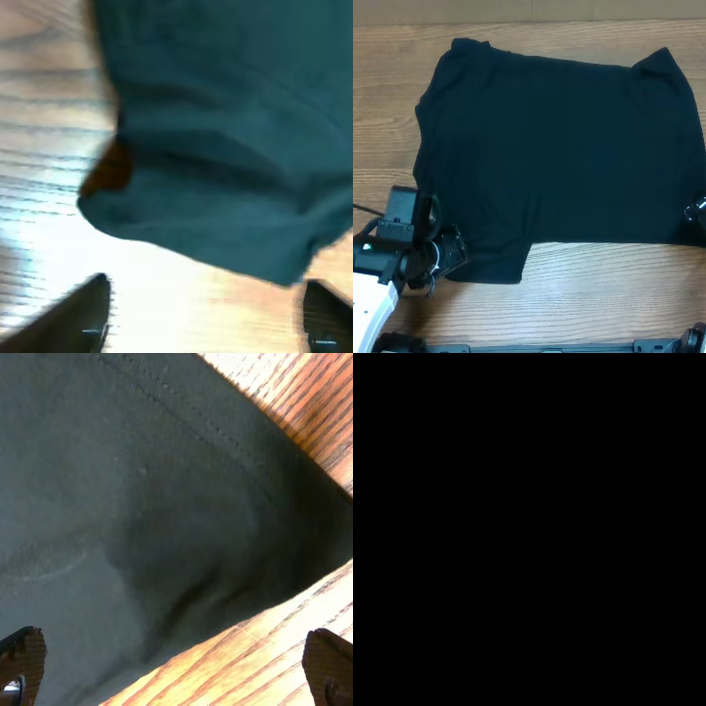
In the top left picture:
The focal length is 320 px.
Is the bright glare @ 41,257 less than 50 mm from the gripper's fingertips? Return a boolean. false
